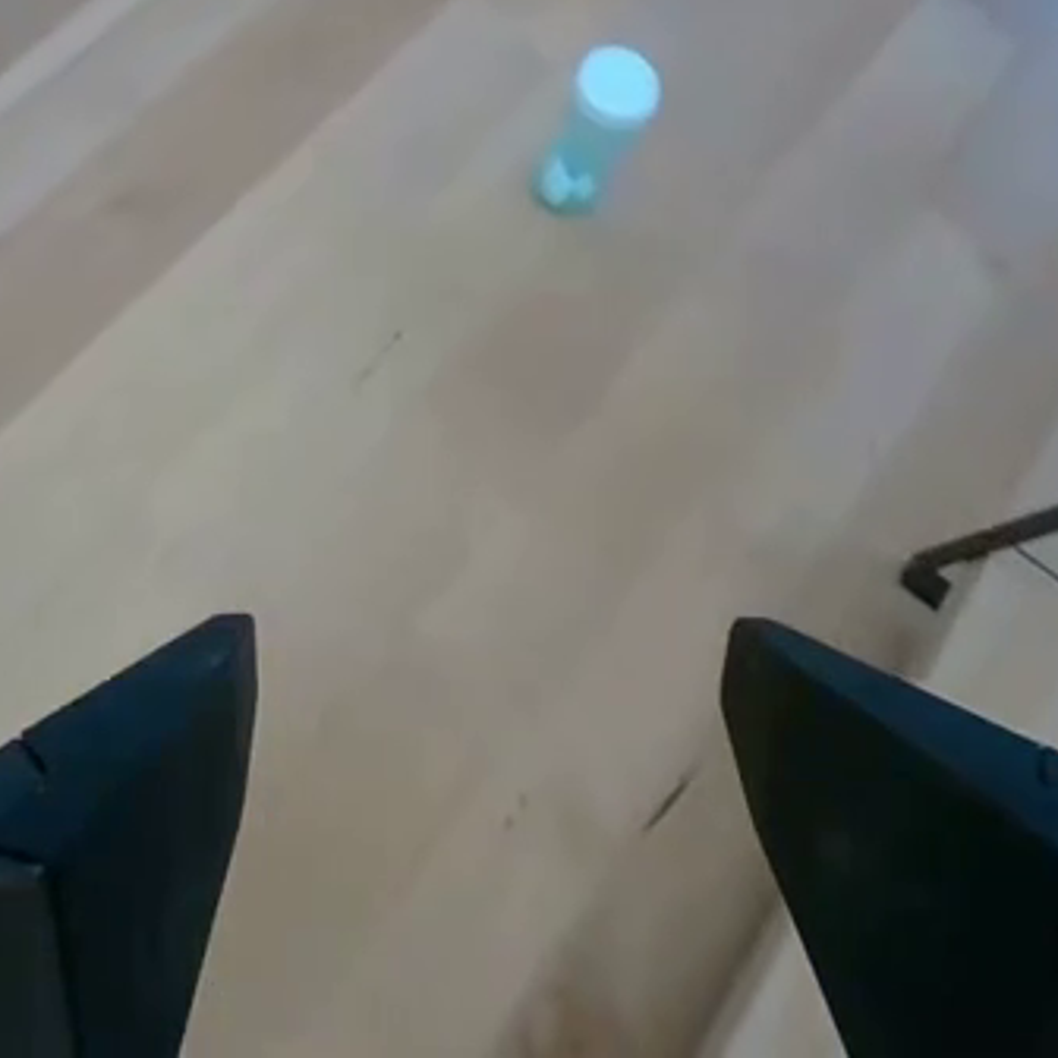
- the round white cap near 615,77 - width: 1.1 inches
